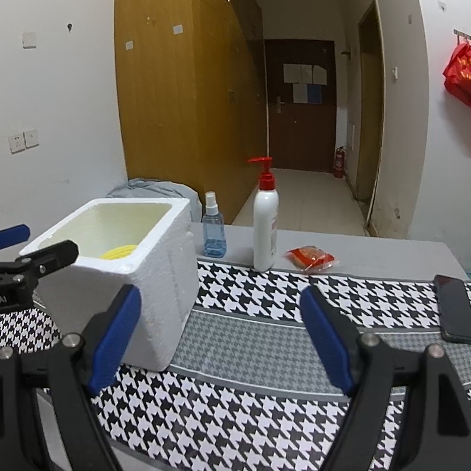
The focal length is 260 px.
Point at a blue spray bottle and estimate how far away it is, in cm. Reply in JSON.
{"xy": [214, 229], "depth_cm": 48.3}
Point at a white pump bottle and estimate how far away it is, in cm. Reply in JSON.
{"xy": [266, 220], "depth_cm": 40.6}
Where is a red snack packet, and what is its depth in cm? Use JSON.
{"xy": [309, 257], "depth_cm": 44.1}
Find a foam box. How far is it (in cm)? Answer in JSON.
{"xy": [157, 283], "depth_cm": 24.3}
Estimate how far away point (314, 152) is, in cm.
358.7
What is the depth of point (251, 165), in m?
2.829
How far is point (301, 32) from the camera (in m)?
2.830
